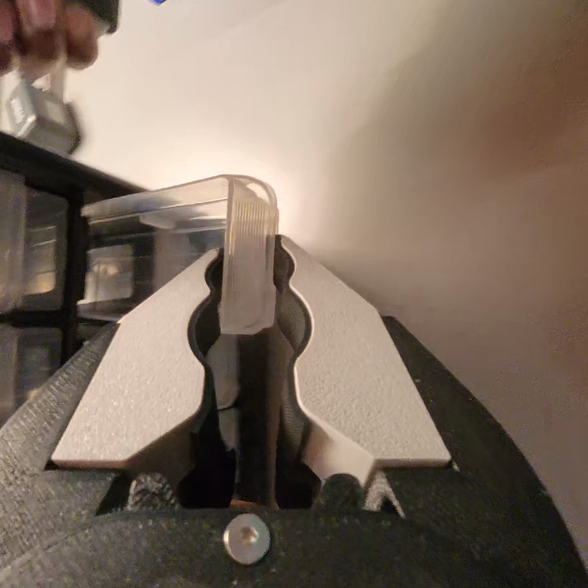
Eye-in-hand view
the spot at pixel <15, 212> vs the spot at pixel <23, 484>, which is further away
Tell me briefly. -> The spot at pixel <15, 212> is farther.
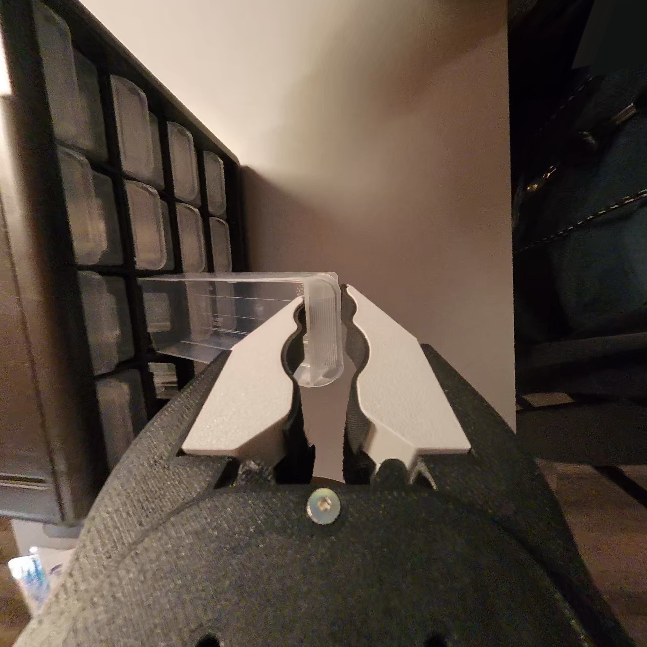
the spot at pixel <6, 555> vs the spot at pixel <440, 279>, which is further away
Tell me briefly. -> The spot at pixel <6, 555> is farther.
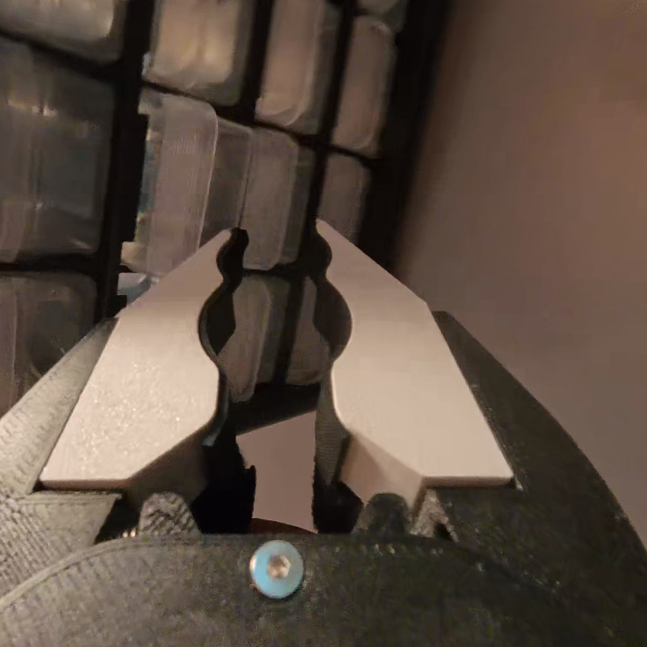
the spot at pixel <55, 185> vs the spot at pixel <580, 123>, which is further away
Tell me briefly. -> The spot at pixel <580, 123> is farther.
